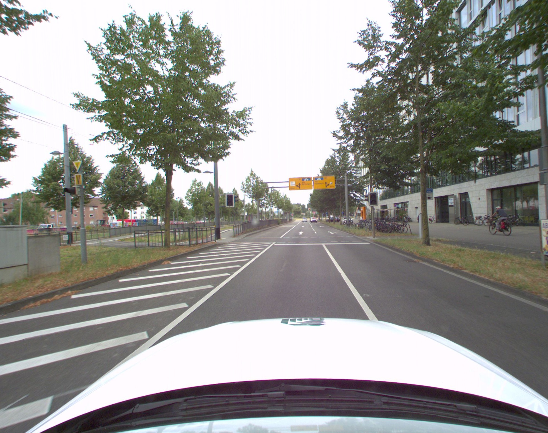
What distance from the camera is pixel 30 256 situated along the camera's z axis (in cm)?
749

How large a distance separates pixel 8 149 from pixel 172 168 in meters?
10.9

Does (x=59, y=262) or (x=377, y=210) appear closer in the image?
(x=59, y=262)

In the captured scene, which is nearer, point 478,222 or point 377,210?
point 478,222

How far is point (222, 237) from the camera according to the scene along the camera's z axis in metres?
21.8

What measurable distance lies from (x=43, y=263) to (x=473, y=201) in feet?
112

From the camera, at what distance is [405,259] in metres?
9.14

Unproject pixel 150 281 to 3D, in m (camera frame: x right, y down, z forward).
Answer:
(-3.06, 1.62, 7.03)

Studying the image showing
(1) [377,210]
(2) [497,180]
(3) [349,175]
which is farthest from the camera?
(1) [377,210]

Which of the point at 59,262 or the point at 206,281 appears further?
the point at 59,262

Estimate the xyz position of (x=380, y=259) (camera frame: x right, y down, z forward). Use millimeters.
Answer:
(3796, 1526, 9127)

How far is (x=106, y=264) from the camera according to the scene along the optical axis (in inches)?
314

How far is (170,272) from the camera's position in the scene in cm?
806

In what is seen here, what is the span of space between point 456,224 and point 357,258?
83.6ft

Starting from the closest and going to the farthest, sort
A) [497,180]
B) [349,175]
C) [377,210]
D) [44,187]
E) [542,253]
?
1. [542,253]
2. [497,180]
3. [44,187]
4. [349,175]
5. [377,210]

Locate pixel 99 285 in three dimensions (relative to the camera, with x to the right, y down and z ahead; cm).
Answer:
(-407, 160, 669)

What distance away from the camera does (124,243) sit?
19.3 m

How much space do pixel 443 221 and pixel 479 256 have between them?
31.7 m

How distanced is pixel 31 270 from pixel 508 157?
117ft

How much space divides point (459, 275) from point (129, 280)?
27.5 feet

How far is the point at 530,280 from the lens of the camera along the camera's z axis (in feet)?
16.0

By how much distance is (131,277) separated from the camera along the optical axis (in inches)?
297

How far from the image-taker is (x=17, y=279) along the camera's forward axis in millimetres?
7129
